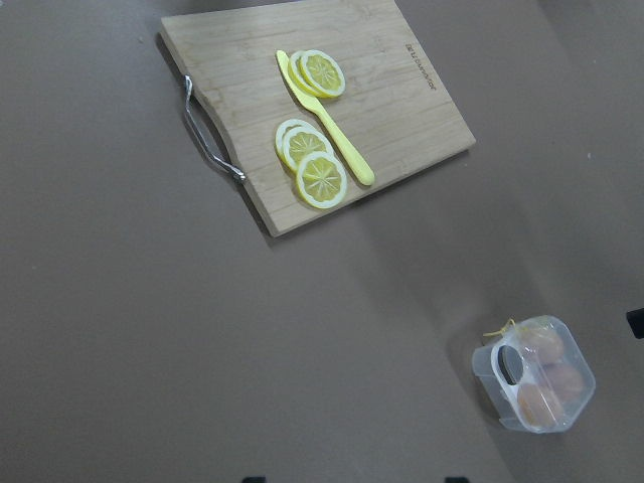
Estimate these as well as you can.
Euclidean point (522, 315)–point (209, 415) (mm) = 403
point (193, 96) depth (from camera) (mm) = 470
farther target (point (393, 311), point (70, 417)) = point (393, 311)
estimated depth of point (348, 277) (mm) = 488
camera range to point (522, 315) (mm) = 588
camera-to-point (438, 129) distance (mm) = 598
